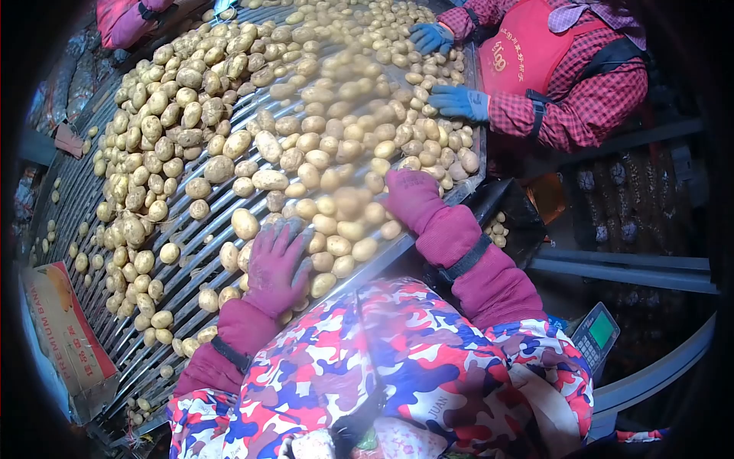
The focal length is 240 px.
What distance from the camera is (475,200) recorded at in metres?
0.604

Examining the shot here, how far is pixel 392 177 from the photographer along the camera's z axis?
1.339ft

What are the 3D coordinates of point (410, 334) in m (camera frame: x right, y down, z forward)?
(0.035, 0.087, 0.180)

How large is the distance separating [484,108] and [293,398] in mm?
631

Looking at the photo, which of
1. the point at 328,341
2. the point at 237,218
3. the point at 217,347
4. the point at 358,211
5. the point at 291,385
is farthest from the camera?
the point at 358,211

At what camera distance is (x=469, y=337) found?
16.8 cm

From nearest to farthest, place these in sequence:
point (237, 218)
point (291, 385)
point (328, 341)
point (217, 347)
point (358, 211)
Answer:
point (291, 385)
point (328, 341)
point (217, 347)
point (237, 218)
point (358, 211)

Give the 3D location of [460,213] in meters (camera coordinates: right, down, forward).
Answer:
(0.140, -0.024, 0.339)

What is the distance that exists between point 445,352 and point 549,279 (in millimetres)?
1180

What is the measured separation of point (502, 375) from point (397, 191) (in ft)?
1.044

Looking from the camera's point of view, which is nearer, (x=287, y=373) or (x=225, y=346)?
(x=287, y=373)

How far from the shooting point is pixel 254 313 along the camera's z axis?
313mm

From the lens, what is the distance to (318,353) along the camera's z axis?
0.198 meters

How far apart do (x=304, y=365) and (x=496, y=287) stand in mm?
278

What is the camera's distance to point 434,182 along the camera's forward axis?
38.6 centimetres

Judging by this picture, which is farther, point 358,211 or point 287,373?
point 358,211

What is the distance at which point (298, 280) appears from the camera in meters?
0.367

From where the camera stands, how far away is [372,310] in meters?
0.243

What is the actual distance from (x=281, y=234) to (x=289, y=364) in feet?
0.737

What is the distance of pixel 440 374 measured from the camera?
133 millimetres

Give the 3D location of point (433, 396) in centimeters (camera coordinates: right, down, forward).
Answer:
(4.1, 10.5, 11.7)

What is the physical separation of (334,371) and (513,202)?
812mm

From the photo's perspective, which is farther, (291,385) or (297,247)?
(297,247)
